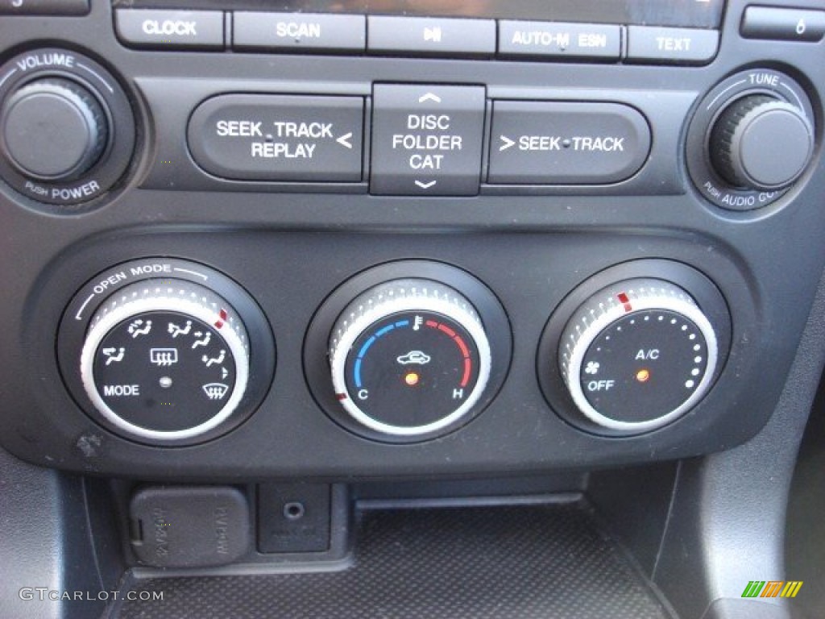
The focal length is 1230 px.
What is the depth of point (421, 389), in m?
0.36
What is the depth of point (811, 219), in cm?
37.3
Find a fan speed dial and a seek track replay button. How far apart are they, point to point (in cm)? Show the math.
Fan speed dial: pixel (638, 355), depth ~ 36.8 cm
Seek track replay button: pixel (279, 138), depth ~ 33.7 cm
Difference across the image ~ 12.0 cm
Depth difference = 36.8 - 33.7 = 3.1 cm
Total distance = sqrt(difference across the image**2 + depth difference**2) = sqrt(12.0**2 + 3.1**2) = 12.4 cm
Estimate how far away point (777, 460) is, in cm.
41.9
